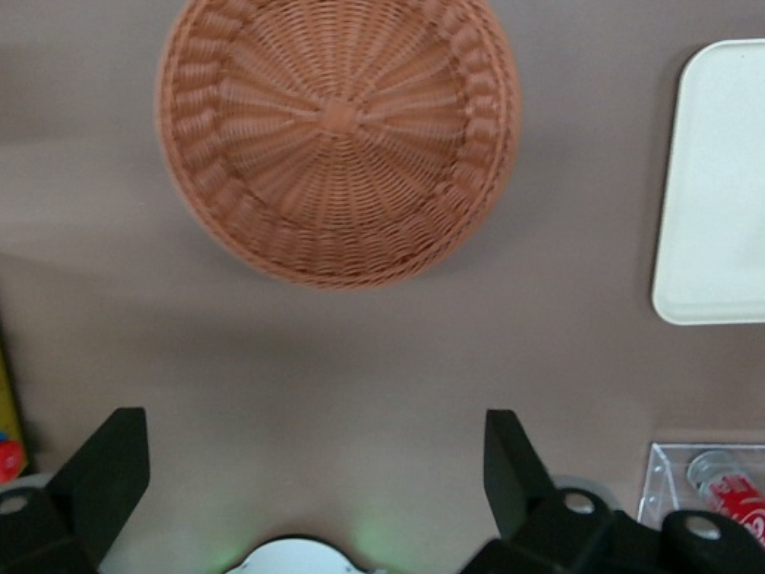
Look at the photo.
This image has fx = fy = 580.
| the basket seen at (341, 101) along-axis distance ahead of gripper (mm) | 356 |
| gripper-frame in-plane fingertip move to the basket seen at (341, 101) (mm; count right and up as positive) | -5, 110 |
